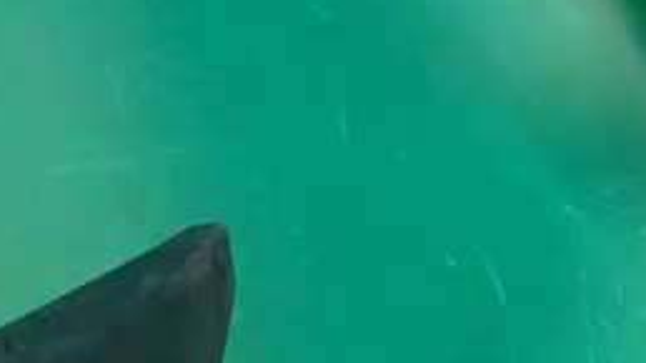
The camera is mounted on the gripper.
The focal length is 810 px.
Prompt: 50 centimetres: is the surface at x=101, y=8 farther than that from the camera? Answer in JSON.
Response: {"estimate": false}

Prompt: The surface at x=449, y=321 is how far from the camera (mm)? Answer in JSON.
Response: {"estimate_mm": 233}

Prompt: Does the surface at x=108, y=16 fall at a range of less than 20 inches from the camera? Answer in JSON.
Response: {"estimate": true}

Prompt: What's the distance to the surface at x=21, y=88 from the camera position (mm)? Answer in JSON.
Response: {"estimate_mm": 251}

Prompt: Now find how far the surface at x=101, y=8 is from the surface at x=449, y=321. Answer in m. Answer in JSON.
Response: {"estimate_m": 0.148}

